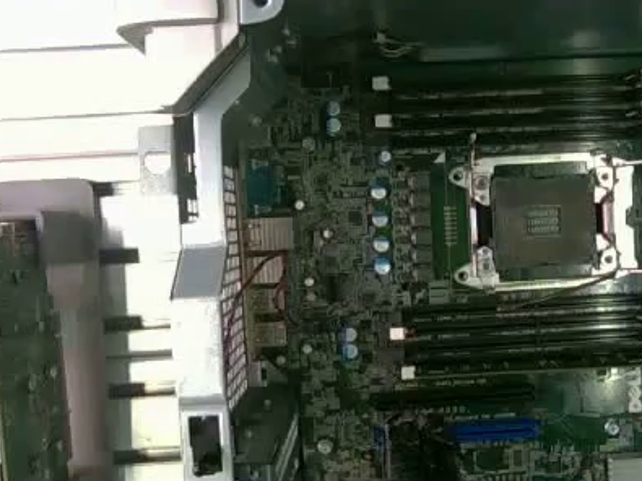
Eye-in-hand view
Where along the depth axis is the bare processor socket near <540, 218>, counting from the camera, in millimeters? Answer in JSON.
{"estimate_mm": 348}

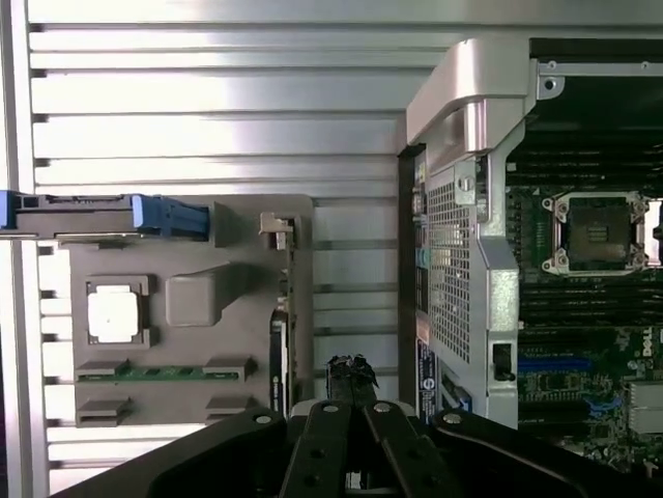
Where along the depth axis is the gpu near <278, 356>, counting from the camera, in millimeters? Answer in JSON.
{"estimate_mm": 298}

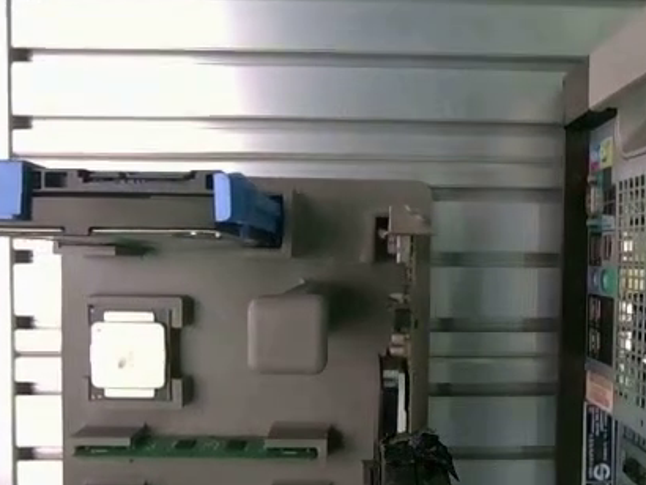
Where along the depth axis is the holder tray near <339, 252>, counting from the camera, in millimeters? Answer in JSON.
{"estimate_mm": 371}

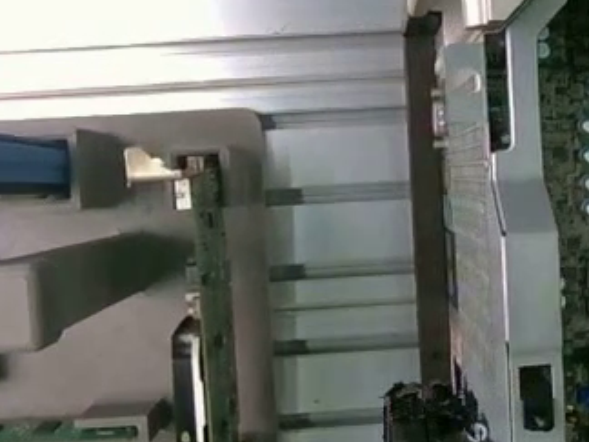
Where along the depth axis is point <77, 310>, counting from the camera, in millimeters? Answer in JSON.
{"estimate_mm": 282}

